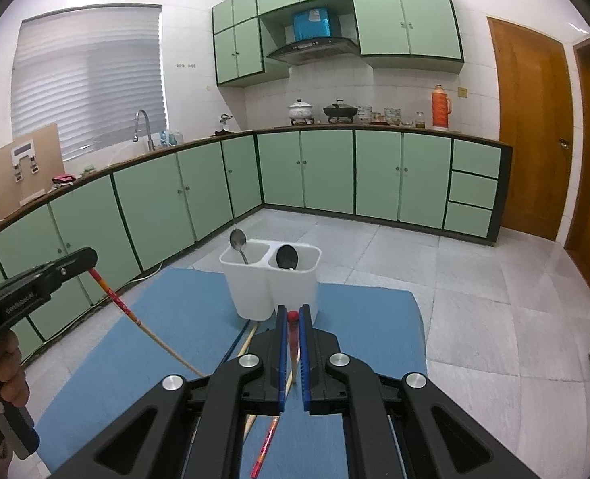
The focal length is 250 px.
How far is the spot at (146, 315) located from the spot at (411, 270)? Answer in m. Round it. Around 1.4 m, point to point.
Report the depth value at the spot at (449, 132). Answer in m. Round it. Approximately 1.3 m.
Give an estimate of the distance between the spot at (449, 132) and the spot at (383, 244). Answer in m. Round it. About 0.9 m, straight-line.
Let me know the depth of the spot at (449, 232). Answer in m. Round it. 1.6 m from the camera.
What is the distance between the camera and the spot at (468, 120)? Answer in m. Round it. 1.6 m.
